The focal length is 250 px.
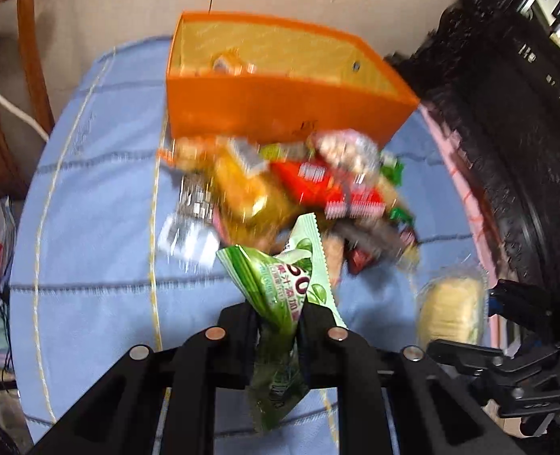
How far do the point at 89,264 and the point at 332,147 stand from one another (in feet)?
0.965

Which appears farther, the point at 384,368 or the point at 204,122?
the point at 204,122

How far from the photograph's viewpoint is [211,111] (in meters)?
0.239

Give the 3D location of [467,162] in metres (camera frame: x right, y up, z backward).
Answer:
(0.426, 0.146, -0.427)

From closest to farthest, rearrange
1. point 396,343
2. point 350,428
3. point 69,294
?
1. point 350,428
2. point 69,294
3. point 396,343

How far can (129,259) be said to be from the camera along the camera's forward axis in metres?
0.218

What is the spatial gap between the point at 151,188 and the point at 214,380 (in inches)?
9.67

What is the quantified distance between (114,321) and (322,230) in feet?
0.760

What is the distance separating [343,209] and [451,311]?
0.127 meters

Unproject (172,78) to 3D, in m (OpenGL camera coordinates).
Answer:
(-0.100, 0.140, -0.185)

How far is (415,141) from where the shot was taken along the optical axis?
0.445 metres

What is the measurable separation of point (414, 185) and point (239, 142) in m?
0.316

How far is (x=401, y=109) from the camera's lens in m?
0.295

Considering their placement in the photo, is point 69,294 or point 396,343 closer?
point 69,294

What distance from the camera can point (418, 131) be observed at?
0.469m

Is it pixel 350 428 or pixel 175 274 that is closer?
pixel 350 428

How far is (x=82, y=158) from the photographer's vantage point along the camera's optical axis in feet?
0.791

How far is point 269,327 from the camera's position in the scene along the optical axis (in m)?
0.097

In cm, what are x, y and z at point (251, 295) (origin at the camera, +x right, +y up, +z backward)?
(-1.1, -2.6, -9.2)

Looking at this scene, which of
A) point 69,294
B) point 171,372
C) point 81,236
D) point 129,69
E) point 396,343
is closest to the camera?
point 171,372

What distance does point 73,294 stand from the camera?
183mm

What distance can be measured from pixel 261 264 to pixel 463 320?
0.439ft

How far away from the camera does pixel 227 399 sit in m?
0.190
